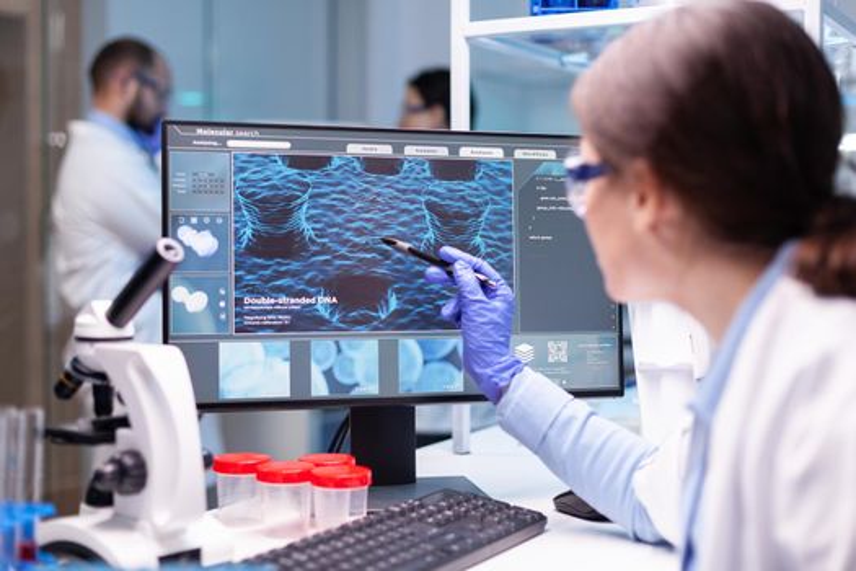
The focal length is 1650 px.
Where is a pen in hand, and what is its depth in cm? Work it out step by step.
Location: (431, 258)
Endpoints: (380, 239), (494, 286)
Size in pixels = √((494 - 380)² + (286 - 239)²) = 123 px
Physical size ≈ 14.5 cm
Depth = focal length × physical size / size in pixels = 1650 × 14.5 / 123 = 194.5 cm
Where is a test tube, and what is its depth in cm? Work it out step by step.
Location: (31, 454)
Endpoints: (31, 407), (31, 501)
Size in pixels = 501 - 407 = 94 px
Physical size ≈ 8.9 cm
Depth = focal length × physical size / size in pixels = 1650 × 8.9 / 94 = 156.2 cm
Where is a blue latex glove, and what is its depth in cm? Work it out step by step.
Location: (480, 320)
Endpoints: (458, 250), (501, 395)
Size in pixels = √((501 - 458)² + (395 - 250)²) = 151 px
Physical size ≈ 17.7 cm
Depth = focal length × physical size / size in pixels = 1650 × 17.7 / 151 = 193.4 cm
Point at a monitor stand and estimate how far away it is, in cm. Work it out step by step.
Location: (393, 455)
Endpoints: (352, 407), (428, 493)
Size in pixels = √((428 - 352)² + (493 - 407)²) = 115 px
Physical size ≈ 13.9 cm
Depth = focal length × physical size / size in pixels = 1650 × 13.9 / 115 = 199.4 cm
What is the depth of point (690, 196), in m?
1.460
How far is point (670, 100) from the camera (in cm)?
144.1
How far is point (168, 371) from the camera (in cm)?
161.9
